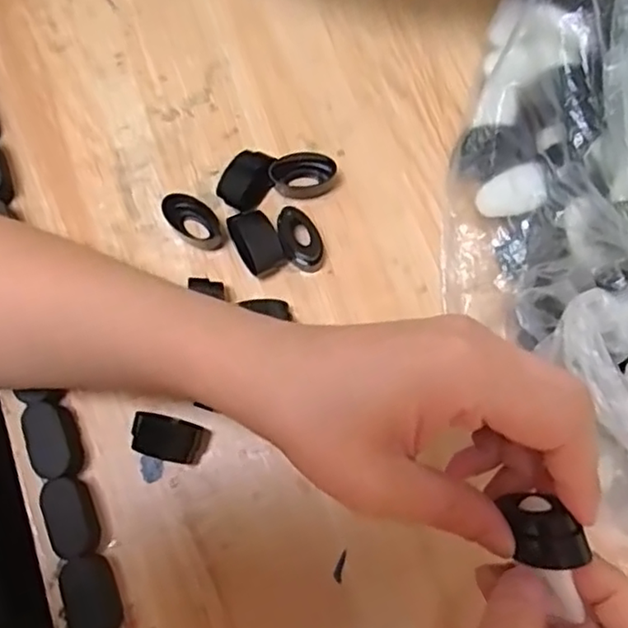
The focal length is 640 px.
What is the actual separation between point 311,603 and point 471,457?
115 millimetres

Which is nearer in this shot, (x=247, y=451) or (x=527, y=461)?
(x=527, y=461)

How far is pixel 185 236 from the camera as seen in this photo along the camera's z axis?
33.5 centimetres

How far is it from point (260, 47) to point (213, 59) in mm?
28

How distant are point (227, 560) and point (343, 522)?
5.9 centimetres

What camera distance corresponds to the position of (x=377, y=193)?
351mm

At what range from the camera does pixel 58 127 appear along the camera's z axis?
35.9cm

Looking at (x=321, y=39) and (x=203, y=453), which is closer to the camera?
(x=203, y=453)

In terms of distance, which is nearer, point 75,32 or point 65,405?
point 65,405

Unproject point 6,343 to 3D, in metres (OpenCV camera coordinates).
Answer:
(-0.127, 0.012, 0.259)

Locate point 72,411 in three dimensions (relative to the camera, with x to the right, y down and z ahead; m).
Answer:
(-0.122, 0.050, 0.317)

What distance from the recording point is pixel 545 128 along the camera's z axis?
0.336 metres

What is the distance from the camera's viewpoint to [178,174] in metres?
0.353

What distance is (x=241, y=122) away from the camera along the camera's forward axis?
36.1 centimetres

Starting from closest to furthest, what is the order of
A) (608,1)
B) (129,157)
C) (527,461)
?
(527,461) < (608,1) < (129,157)

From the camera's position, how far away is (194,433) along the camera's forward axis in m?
0.307

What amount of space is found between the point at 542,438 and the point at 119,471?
0.209 m

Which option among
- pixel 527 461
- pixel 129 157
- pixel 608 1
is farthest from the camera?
pixel 129 157

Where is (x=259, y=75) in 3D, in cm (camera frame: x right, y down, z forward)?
(-3.2, -13.5, 36.8)

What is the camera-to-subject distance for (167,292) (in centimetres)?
25.0

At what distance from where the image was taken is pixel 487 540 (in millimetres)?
215

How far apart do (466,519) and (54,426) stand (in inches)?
7.73

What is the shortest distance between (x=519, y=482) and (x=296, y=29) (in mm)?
277
